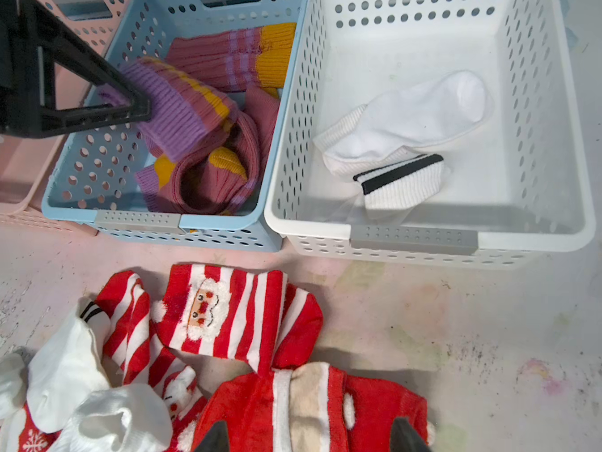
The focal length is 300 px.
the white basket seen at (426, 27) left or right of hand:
right
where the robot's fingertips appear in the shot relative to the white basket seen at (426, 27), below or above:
below
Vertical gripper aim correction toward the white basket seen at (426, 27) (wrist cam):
up
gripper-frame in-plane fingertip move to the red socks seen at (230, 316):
6.8 centimetres to the left, 8.1 centimetres down
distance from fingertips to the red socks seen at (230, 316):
19.6 centimetres
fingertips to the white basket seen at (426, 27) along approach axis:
36.6 centimetres
